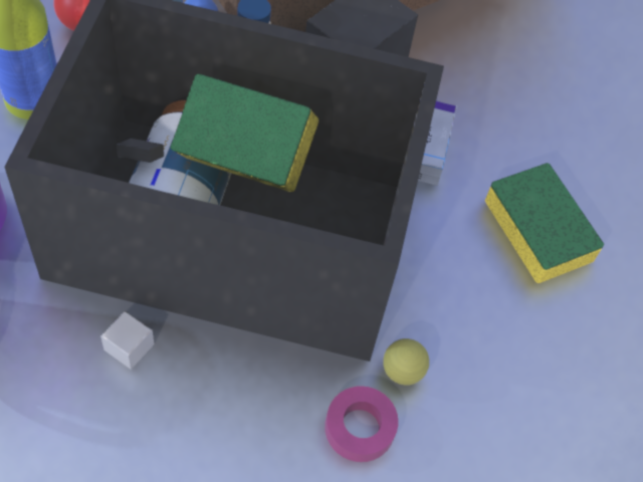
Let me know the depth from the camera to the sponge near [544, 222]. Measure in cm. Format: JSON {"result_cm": 92.4}
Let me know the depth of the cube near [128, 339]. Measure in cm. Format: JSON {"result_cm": 82.9}
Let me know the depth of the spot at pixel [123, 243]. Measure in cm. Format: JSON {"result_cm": 79.6}
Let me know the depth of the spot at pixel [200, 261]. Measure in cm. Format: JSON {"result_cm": 79.1}
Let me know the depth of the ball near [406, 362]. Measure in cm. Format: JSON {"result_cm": 83.1}
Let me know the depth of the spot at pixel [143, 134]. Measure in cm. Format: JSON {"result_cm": 97.4}
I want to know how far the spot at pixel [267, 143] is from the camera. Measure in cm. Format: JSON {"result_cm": 81.3}
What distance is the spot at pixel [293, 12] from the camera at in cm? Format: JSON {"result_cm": 98.8}
